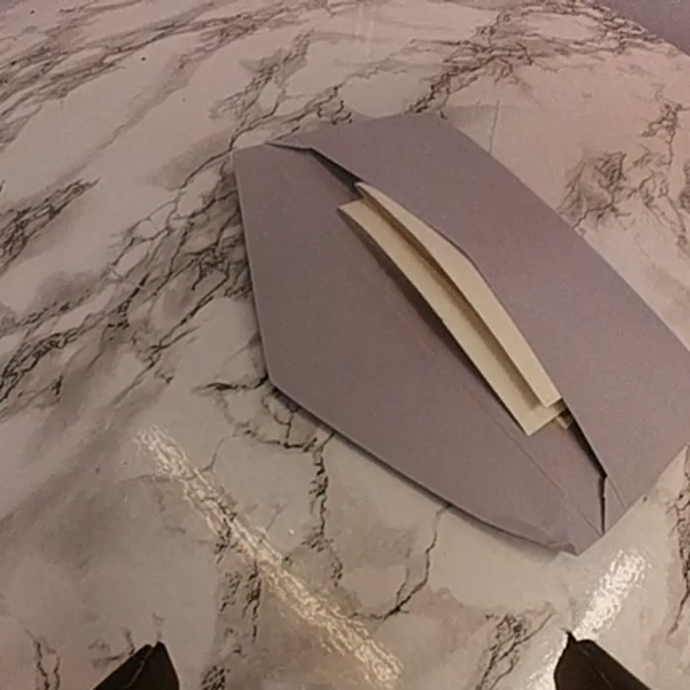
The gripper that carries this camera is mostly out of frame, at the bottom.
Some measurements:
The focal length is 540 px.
In a straight line, how far is the envelope at 357,346 from the fingertips?
A. 4 cm
B. 2 cm
C. 13 cm
D. 7 cm
Answer: C.
